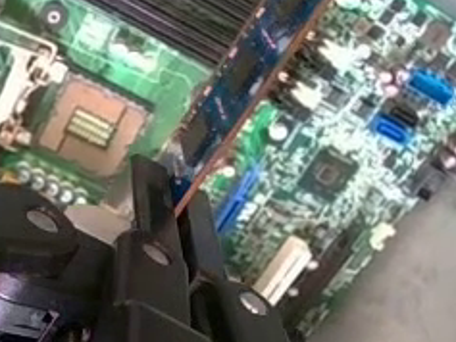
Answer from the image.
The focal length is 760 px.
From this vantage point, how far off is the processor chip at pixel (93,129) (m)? The camera is 0.351 m from the processor chip at pixel (93,129).
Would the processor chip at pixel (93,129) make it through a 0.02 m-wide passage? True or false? false
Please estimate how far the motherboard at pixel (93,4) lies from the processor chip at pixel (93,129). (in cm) Approximately 5.8 cm.
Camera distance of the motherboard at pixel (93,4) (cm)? Roughly 31.9 cm.
